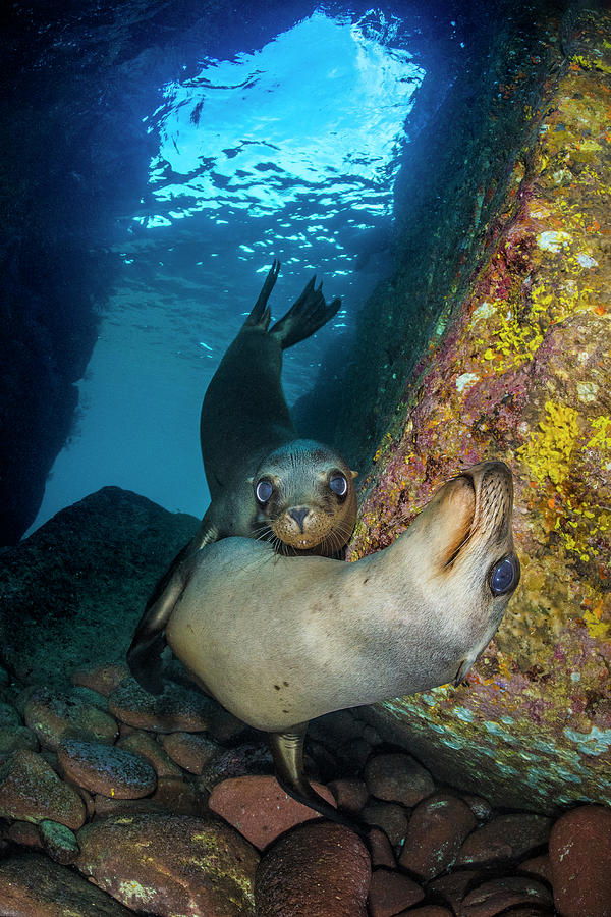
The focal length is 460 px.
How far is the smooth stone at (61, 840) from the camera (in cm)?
226.4
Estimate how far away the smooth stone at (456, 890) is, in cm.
226.0
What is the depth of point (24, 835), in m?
2.266
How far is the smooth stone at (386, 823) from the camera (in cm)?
274.8
